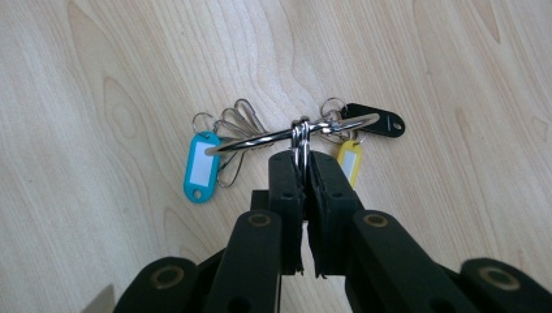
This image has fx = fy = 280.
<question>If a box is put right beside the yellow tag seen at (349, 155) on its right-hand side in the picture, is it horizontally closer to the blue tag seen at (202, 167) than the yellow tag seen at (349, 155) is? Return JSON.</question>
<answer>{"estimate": "no"}</answer>
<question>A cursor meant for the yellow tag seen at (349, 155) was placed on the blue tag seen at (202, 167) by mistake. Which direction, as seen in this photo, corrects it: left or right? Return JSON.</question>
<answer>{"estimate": "right"}</answer>
